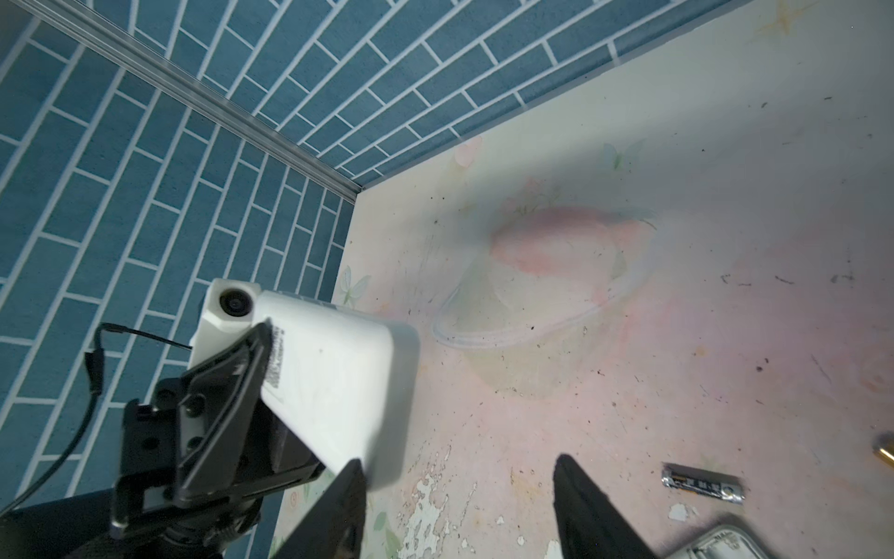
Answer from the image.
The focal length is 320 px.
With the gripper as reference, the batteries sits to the right.
